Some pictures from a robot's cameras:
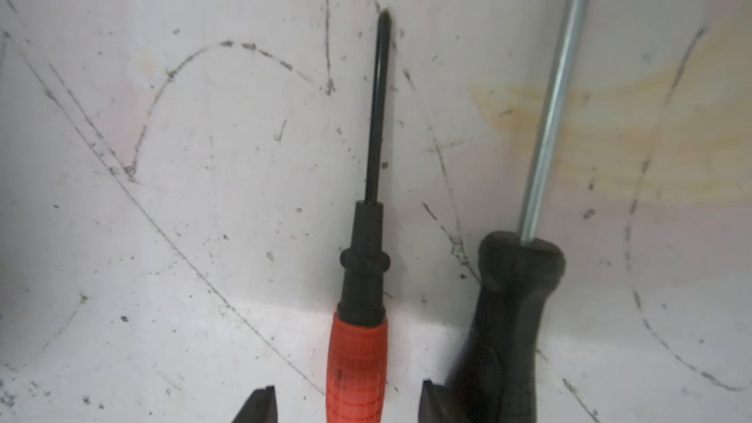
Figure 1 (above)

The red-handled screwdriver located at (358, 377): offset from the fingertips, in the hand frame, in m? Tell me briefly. It needs 0.003 m to the right, 0.000 m up and 0.009 m forward.
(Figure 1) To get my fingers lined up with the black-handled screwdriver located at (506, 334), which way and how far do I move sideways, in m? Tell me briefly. Maybe 0.043 m to the right.
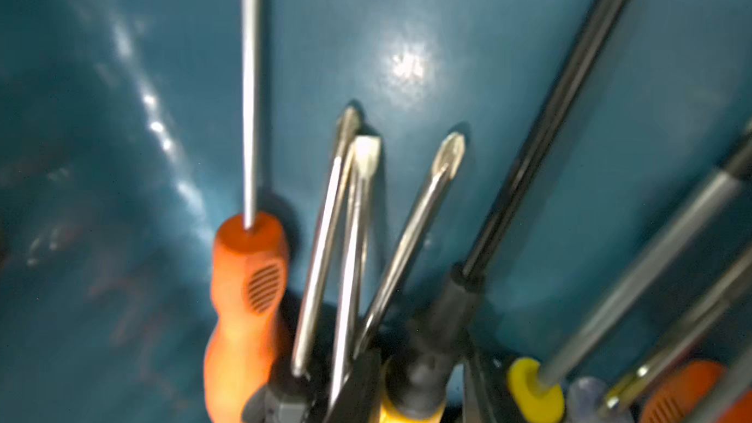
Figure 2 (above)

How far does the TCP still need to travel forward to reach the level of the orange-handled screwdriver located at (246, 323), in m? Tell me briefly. 0.007 m from the fingertips.
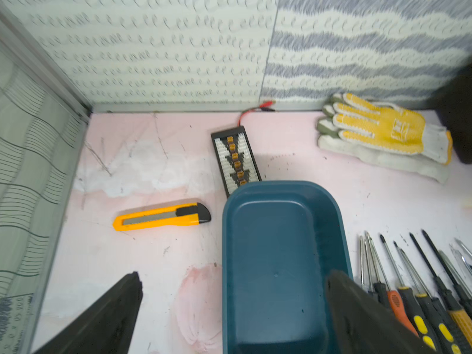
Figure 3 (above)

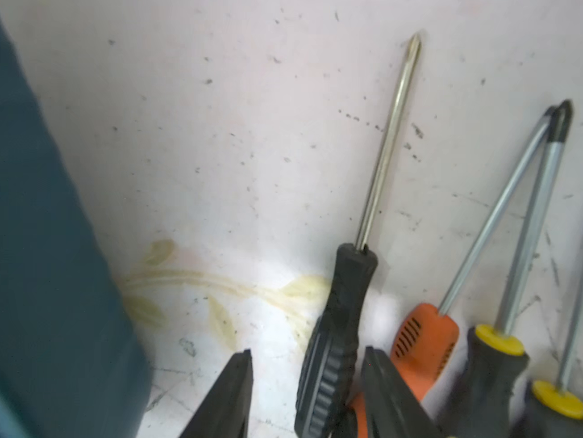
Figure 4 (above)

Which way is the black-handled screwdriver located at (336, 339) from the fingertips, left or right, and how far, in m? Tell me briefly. Estimate: 0.011 m to the right.
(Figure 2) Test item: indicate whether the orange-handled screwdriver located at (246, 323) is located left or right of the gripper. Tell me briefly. My answer: left.
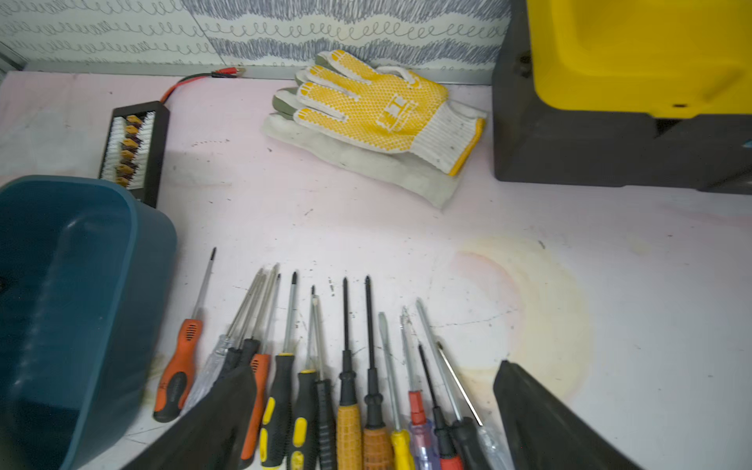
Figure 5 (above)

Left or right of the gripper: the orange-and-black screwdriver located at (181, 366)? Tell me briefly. Left, judging by the image.
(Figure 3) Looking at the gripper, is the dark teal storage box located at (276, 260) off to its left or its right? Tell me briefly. For the dark teal storage box located at (276, 260), it's right.
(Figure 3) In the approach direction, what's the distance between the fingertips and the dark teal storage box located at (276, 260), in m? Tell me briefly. Close to 0.153 m.
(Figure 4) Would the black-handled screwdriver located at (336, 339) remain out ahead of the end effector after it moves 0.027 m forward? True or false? False
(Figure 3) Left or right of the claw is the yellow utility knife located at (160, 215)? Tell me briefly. Left, I think.
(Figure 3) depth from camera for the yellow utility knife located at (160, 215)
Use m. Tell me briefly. 0.332 m or so.
